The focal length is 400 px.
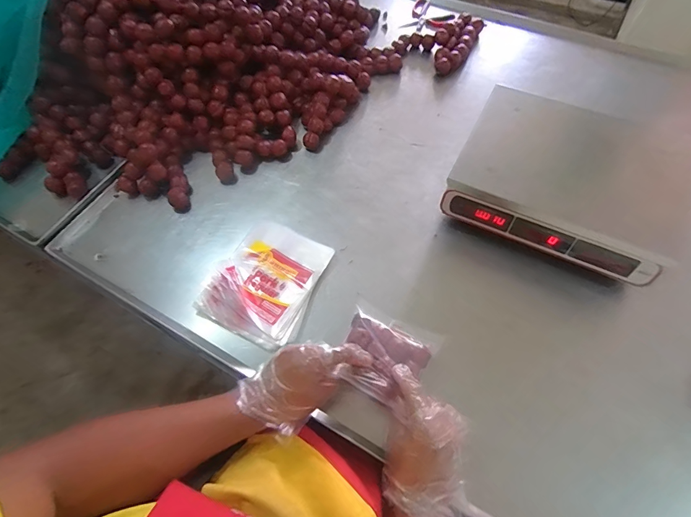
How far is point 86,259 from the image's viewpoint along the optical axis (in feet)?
2.38

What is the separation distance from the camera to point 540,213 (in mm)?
647

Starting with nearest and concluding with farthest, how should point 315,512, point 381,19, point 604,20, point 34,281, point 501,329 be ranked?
1. point 315,512
2. point 501,329
3. point 381,19
4. point 34,281
5. point 604,20

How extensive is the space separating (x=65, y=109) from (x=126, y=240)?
1.082 feet

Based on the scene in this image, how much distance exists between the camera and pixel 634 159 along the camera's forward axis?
0.67 meters

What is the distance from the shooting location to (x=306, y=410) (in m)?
0.54

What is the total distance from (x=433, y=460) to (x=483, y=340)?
256mm

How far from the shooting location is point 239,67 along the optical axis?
2.750 ft

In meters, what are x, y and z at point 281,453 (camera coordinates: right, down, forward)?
(-0.084, 0.257, 0.528)

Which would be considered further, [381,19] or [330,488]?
[381,19]

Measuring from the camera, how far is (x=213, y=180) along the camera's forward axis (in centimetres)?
79.8

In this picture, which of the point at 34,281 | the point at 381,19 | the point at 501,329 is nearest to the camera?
the point at 501,329

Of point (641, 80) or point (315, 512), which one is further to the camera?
point (641, 80)

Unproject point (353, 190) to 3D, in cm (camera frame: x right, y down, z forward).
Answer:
(1.5, -13.2, 77.4)

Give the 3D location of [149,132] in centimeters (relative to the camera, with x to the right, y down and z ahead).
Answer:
(-37.5, -24.1, 76.8)

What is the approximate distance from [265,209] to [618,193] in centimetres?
60.3

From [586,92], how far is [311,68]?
61.5 cm

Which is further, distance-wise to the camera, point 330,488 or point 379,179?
point 379,179

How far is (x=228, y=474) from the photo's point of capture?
0.48 metres

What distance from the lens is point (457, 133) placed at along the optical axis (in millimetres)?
853

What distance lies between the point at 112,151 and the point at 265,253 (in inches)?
15.22

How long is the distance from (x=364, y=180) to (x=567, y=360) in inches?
18.68

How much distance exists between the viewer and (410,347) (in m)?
0.60
